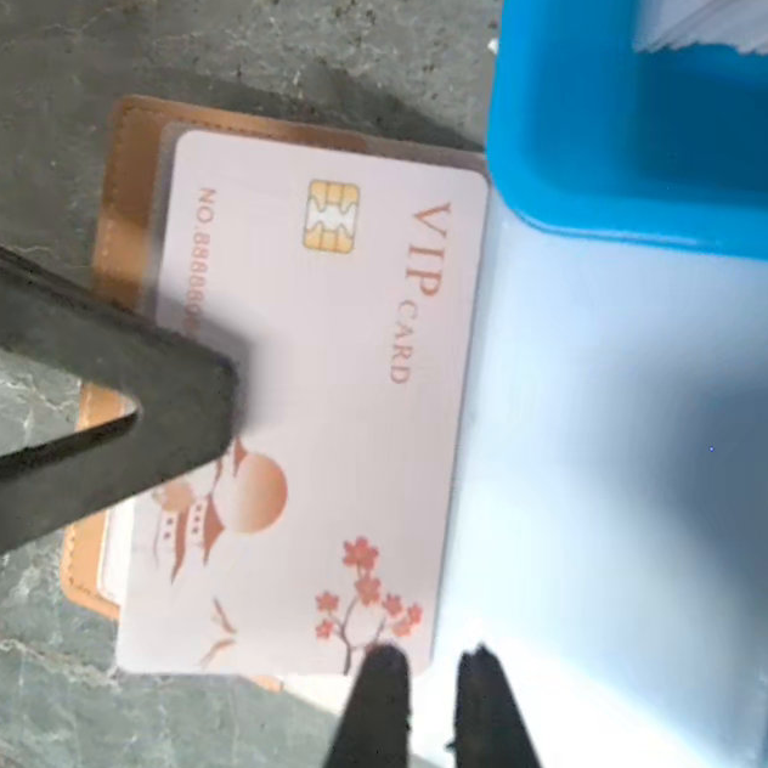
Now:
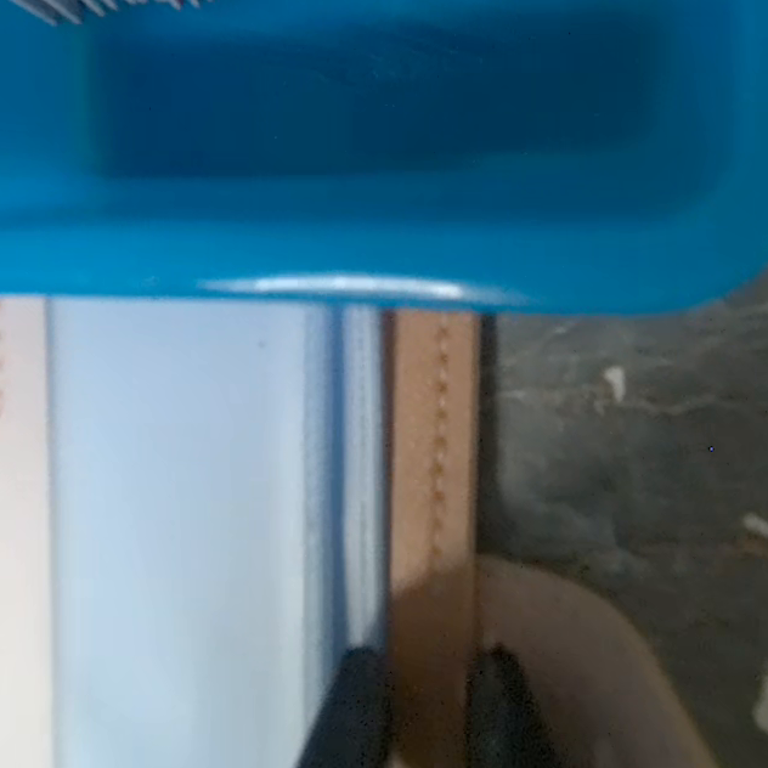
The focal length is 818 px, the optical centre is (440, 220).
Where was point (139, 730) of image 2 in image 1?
[625, 617]
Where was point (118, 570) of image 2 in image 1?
[623, 487]
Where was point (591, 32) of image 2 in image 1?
out of view
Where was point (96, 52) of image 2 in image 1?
[658, 78]
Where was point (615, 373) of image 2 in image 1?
out of view
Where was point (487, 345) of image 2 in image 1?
out of view
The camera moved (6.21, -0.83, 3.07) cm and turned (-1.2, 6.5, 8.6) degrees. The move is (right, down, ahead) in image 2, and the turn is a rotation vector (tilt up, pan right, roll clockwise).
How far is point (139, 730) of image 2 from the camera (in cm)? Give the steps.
In image 1: (625, 617)
Lens distortion: small, but non-square pixels can throw off triangulation
Depth by eye ≈ 10.6 cm
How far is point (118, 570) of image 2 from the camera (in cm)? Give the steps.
In image 1: (623, 487)
Lens distortion: small, but non-square pixels can throw off triangulation
Depth by eye ≈ 10.7 cm
